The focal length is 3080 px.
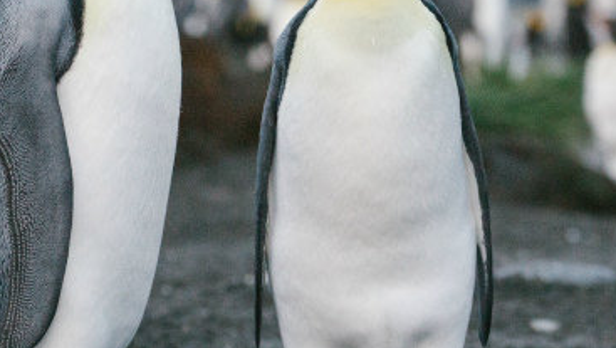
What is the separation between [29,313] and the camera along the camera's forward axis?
21.7 feet

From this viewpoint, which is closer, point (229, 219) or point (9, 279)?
point (9, 279)

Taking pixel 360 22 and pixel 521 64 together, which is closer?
pixel 360 22

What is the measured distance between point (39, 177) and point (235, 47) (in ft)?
99.6

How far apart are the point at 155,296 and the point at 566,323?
1875mm

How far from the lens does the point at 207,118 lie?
20739mm

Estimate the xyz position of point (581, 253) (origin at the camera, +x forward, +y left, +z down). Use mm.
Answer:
(14781, -1317, 380)

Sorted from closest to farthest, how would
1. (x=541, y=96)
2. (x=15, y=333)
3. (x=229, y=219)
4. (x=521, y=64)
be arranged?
(x=15, y=333)
(x=229, y=219)
(x=541, y=96)
(x=521, y=64)

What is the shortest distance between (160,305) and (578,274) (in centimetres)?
193

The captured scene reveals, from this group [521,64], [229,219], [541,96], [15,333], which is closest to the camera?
[15,333]

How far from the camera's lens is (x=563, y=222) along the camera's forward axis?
17.0 meters

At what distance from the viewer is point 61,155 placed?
6.66 m

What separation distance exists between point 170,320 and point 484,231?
376 cm

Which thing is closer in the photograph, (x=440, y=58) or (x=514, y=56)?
(x=440, y=58)

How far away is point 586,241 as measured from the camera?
51.4 feet

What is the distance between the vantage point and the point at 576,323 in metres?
11.5

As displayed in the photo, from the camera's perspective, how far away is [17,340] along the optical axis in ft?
21.8

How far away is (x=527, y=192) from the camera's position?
19.3 meters

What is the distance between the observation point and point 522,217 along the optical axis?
1734 centimetres

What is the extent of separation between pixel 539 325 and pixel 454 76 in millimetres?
3822

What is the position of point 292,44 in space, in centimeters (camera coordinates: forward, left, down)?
(762, 4, -32)

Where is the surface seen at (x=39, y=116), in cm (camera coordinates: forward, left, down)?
(664, 58, -12)

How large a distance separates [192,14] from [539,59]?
17.5ft
